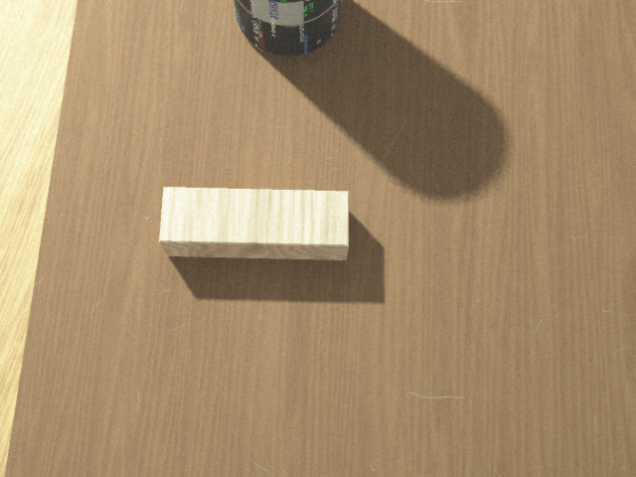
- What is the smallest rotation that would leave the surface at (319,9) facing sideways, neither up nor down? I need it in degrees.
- About 0 degrees.
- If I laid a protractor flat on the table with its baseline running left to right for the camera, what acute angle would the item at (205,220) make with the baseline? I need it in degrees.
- About 1 degree.
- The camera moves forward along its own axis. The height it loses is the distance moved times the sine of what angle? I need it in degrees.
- About 73 degrees.
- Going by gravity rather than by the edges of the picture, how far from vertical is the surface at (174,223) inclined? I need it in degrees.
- About 90 degrees.
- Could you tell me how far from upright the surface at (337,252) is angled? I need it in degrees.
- About 0 degrees.
